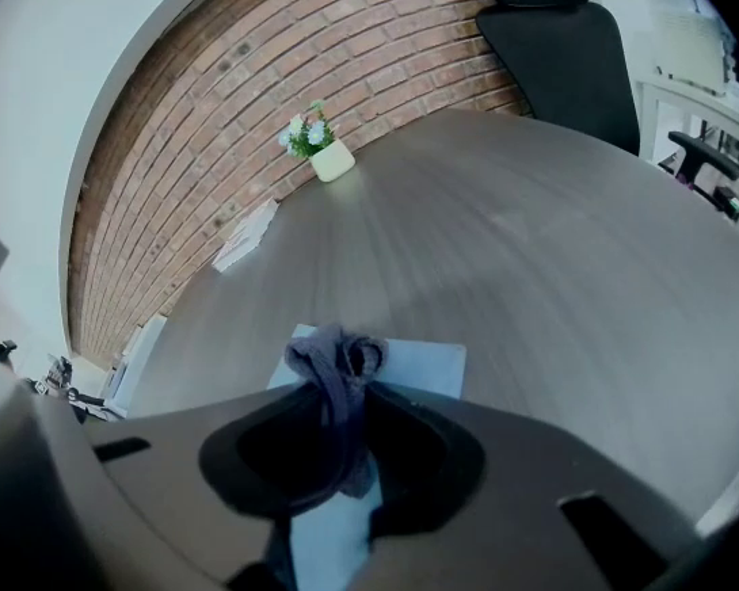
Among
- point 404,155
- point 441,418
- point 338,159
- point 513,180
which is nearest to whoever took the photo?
point 441,418

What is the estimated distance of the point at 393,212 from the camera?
0.252 m

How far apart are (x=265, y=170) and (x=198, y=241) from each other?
426 mm

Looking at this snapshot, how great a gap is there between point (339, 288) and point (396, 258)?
67 mm

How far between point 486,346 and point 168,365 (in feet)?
1.925

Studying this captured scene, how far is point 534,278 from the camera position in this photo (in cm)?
12.7

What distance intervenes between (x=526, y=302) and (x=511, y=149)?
24.4cm

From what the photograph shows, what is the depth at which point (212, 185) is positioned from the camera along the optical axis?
512 mm

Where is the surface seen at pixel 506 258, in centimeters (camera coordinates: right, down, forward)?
(10.8, -2.8, 14.6)

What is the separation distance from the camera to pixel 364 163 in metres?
0.438

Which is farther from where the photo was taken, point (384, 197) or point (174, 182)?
point (174, 182)

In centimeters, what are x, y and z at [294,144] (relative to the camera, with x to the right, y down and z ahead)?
(-16.8, -35.8, 38.9)

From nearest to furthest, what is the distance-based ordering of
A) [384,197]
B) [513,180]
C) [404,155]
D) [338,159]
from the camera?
1. [513,180]
2. [384,197]
3. [404,155]
4. [338,159]

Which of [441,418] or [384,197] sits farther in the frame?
[384,197]

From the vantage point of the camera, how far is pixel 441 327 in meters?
0.141

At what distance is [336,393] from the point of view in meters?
0.095

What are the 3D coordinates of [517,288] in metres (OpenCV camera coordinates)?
(0.104, -0.004, 0.130)

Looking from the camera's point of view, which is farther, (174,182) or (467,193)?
(174,182)

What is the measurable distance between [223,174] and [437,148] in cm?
63.9

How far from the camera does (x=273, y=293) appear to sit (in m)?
0.274

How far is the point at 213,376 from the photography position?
0.228m

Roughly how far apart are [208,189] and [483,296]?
817mm

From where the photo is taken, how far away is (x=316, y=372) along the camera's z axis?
0.091m
